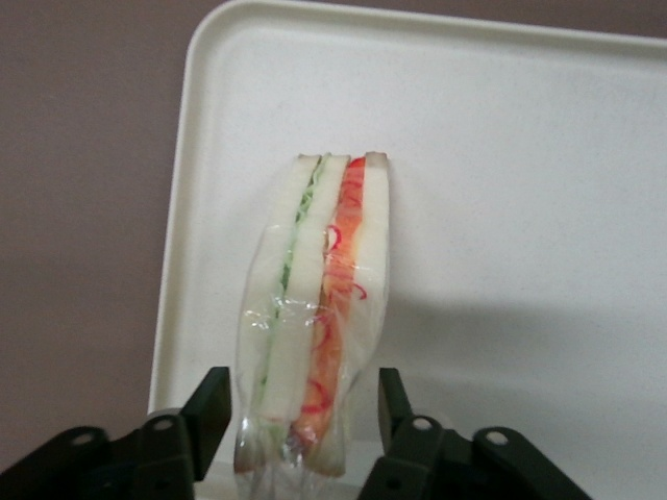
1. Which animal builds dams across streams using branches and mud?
Beavers build dams across streams using branches and mud.
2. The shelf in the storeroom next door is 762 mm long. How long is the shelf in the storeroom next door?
762 mm
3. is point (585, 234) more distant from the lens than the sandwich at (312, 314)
yes
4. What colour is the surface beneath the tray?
The surface beneath the tray is a plain brownish colour.
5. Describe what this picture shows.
A sandwich in clear plastic wrap lies on a white tray, with green and orange-red fillings between slices of white bread. Two black gripper fingers reach in from the bottom of the picture, one on each side of the wrapped food. The tray sits on a plain brownish surface.
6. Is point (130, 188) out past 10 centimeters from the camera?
yes
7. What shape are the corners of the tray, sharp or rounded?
The visible corner of the tray is rounded.
